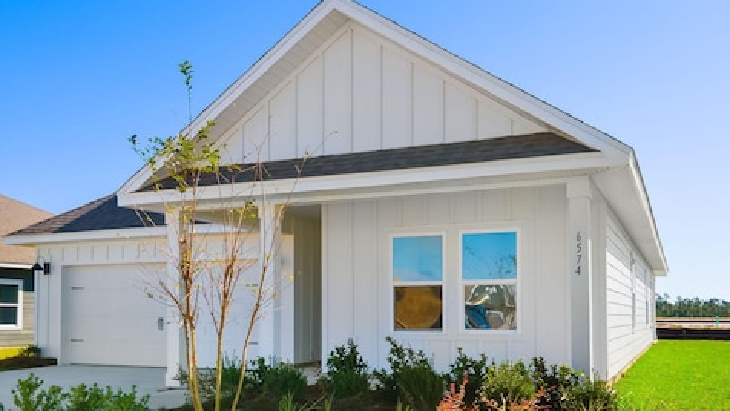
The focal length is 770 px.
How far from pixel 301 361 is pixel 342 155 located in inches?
159

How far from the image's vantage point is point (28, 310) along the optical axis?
23228 millimetres

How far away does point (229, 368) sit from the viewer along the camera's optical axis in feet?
33.2

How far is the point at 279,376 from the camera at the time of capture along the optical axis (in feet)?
32.0

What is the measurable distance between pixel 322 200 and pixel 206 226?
587cm

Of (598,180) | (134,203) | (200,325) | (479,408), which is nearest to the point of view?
(479,408)

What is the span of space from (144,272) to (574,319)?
10472 millimetres

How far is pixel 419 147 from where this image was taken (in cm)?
1070

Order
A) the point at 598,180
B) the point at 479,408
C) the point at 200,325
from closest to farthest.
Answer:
1. the point at 479,408
2. the point at 598,180
3. the point at 200,325

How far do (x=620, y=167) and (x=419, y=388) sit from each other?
350 cm

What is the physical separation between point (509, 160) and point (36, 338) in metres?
13.6

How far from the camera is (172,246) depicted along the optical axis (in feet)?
40.0

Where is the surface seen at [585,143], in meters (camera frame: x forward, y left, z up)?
(9.07, -2.58, 0.73)

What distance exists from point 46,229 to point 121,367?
392 centimetres

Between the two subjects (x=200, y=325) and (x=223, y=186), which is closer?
(x=223, y=186)

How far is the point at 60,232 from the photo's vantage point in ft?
57.9

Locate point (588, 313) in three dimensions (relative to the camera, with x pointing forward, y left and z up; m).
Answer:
(9.34, -2.69, -1.31)

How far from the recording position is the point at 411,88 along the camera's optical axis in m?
11.0

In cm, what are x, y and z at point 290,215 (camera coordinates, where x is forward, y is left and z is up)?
(1291, 125, -17)

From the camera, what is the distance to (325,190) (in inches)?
422

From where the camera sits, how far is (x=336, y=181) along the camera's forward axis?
10.4m

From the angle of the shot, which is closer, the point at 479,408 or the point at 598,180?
the point at 479,408

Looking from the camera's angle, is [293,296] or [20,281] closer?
[293,296]
